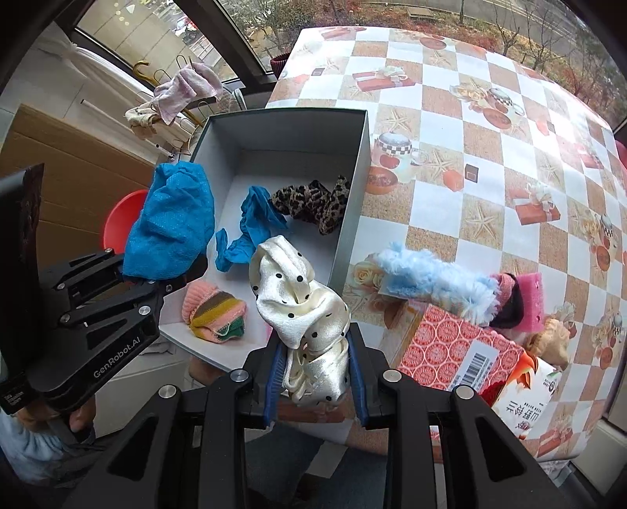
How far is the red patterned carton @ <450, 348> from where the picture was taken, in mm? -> 118 millimetres
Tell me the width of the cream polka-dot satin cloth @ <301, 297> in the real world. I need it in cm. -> 3.4 centimetres
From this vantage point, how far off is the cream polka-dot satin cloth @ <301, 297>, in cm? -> 9.6 centimetres
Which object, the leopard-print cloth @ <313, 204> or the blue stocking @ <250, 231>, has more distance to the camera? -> the blue stocking
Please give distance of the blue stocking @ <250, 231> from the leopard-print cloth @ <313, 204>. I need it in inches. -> 3.5 inches
